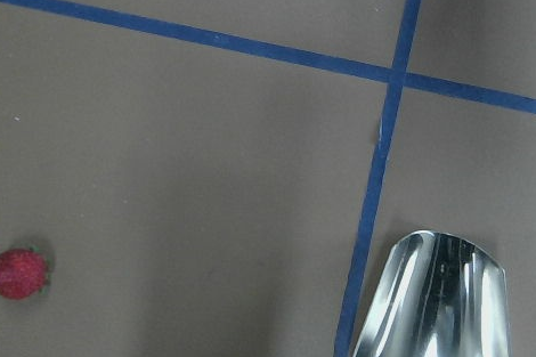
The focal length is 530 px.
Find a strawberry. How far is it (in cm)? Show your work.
Location: (17, 274)
Edge pixels: (7, 251), (30, 294)
Span in pixels = sqrt((30 - 7)^2 + (294 - 251)^2) = 49 px
True span ≈ 3.0 cm
Depth = focal length * true span / span in pixels = 530 * 3.0 / 49 = 32.4 cm
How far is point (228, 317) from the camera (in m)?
0.343
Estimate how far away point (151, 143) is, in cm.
35.0
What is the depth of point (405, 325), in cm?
32.8
